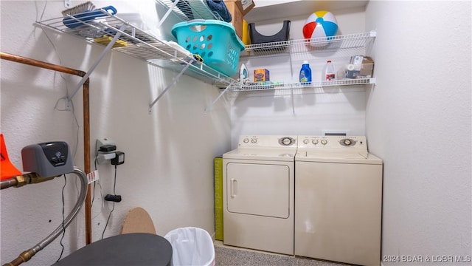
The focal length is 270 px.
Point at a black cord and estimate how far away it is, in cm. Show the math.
Pixel: (63, 219)
Edge pixels: (57, 261), (65, 174)
Apparent size = √((65 - 57)² + (261 - 174)²) = 87 px
Real size ≈ 38.3 cm
Distance = focal length · real size / apparent size = 270 · 38.3 / 87 = 118.9 cm
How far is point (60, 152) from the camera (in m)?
0.92
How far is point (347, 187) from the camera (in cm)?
219.8
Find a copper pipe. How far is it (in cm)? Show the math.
Pixel: (86, 158)
Edge pixels: (86, 80), (89, 242)
Apparent size = √((89 - 86)² + (242 - 80)²) = 162 px
Real size ≈ 73.7 cm
Distance = focal length · real size / apparent size = 270 · 73.7 / 162 = 122.8 cm
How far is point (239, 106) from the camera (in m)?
3.14
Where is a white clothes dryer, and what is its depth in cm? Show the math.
Pixel: (259, 193)
Edge pixels: (258, 249), (262, 135)
Apparent size = √((262 - 258)² + (249 - 135)²) = 114 px
Real size ≈ 104.7 cm
Distance = focal length · real size / apparent size = 270 · 104.7 / 114 = 248.0 cm
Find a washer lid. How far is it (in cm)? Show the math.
Pixel: (336, 157)
Edge pixels: (296, 155), (381, 159)
Apparent size = √((381 - 296)² + (159 - 155)²) = 85 px
Real size ≈ 74.6 cm
Distance = focal length · real size / apparent size = 270 · 74.6 / 85 = 237.0 cm
